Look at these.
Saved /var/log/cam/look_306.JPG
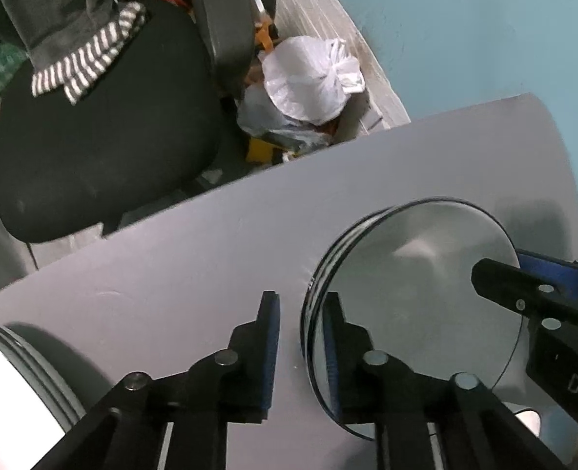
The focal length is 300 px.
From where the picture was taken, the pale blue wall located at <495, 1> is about 0.20 m away.
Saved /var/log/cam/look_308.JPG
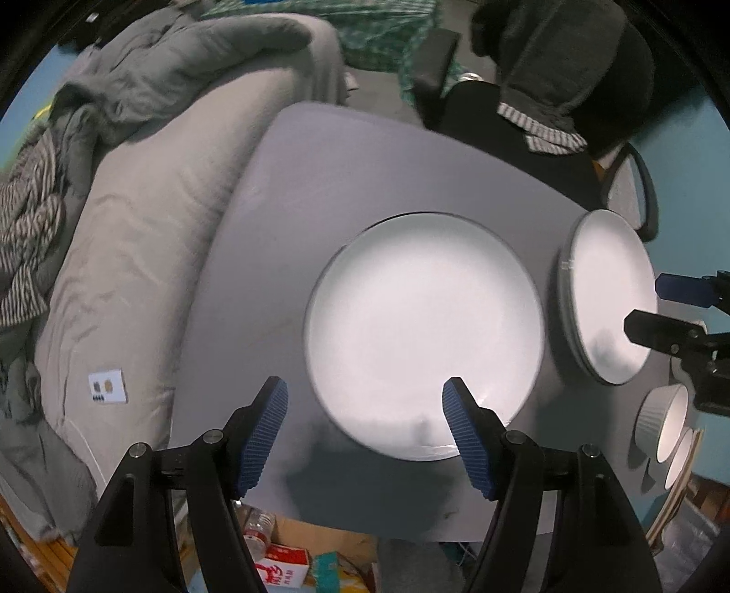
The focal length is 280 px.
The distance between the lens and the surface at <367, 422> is 0.18 m.
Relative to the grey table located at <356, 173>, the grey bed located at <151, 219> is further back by 0.21 m.
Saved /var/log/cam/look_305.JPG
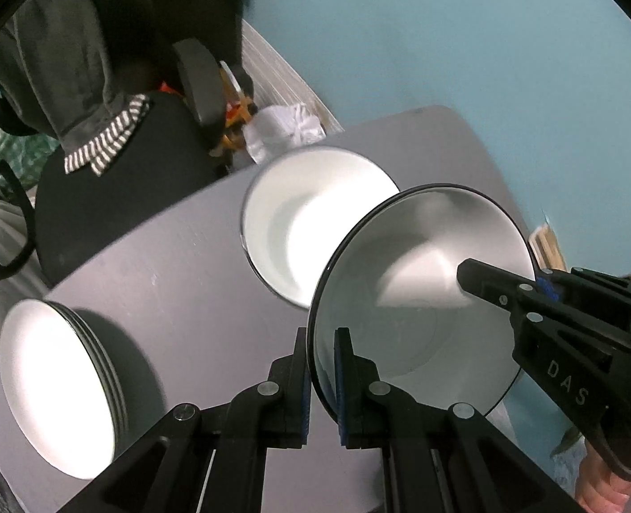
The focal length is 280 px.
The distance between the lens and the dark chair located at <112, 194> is 0.43 m.
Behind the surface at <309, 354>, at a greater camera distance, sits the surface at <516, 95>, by 0.13 m.
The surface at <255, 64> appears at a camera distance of 0.77 m.
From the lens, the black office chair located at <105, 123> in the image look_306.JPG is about 0.37 m away.
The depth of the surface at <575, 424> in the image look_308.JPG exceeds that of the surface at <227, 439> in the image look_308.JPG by 0.15 m.
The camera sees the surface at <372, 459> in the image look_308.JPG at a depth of 0.20 m.
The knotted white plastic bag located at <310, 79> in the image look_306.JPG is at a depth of 0.53 m.
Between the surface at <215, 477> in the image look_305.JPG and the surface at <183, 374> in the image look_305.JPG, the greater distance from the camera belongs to the surface at <183, 374> in the image look_305.JPG.
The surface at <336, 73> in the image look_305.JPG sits 0.50 m from the camera.
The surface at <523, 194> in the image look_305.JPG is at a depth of 0.29 m.
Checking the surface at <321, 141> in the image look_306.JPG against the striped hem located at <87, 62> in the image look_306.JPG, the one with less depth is the striped hem located at <87, 62> in the image look_306.JPG.
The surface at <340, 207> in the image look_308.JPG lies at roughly 0.21 m from the camera.
